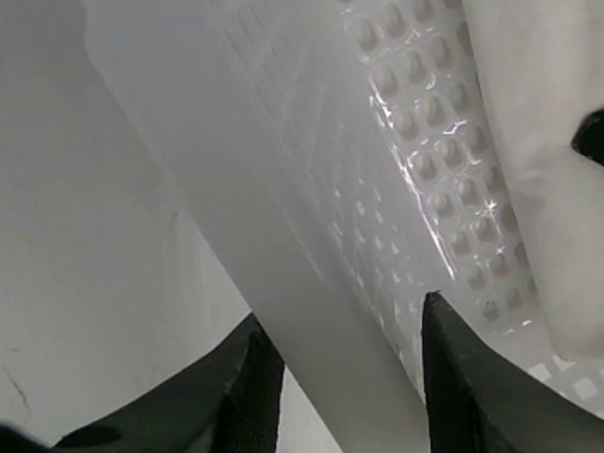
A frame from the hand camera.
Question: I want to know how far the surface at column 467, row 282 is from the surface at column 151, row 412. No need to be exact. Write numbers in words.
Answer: Sixteen centimetres

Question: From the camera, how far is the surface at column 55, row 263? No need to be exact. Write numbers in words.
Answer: Twenty-one centimetres

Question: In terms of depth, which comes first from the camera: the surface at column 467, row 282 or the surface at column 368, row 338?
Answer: The surface at column 368, row 338

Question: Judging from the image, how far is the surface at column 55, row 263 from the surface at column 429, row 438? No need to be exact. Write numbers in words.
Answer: Thirteen centimetres

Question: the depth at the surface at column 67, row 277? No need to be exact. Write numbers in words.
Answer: Twenty-two centimetres

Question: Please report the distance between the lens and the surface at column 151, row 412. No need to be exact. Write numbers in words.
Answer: Eight centimetres

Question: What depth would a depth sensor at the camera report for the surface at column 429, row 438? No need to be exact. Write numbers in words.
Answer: Fourteen centimetres

